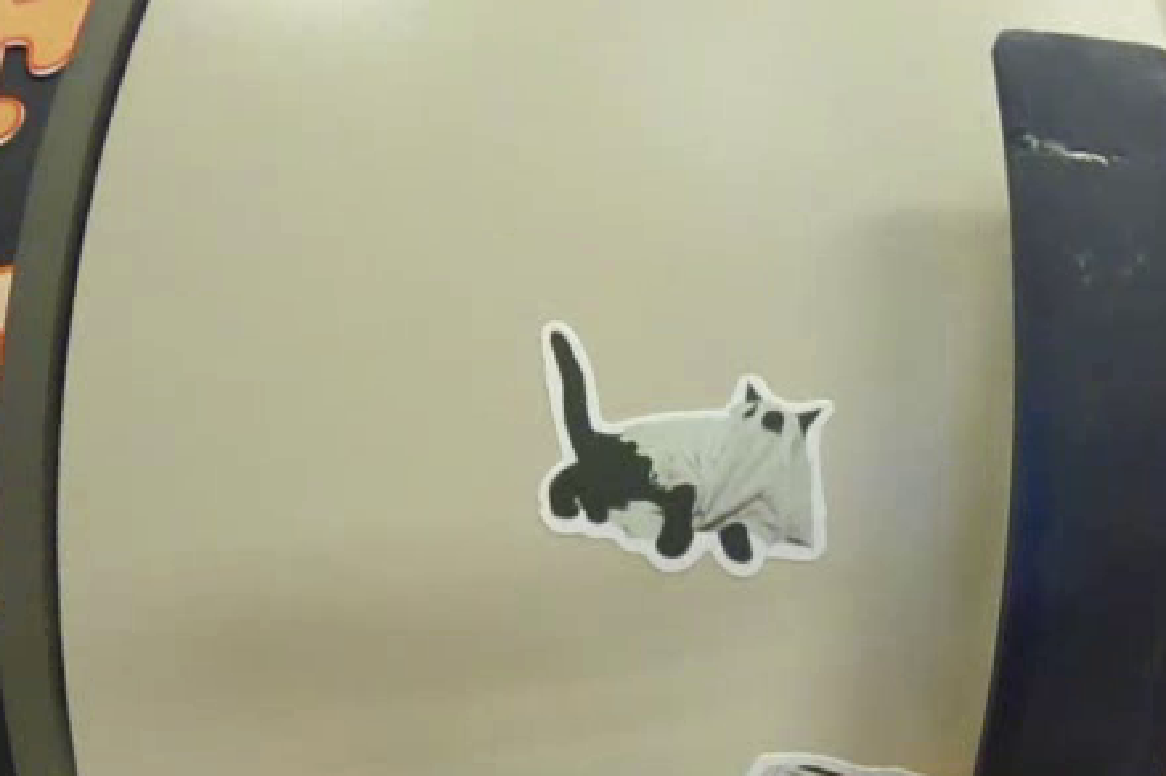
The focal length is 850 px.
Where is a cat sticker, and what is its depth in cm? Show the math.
Pixel: (687, 478)
Edge pixels: (560, 434), (826, 506)
Apparent size = √((826 - 560)² + (506 - 434)²) = 276 px
True size ≈ 5.1 cm
Distance from the camera = focal length · true size / apparent size = 850 · 5.1 / 276 = 15.7 cm
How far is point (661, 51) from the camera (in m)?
0.152
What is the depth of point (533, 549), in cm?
14.5
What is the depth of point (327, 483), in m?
0.141
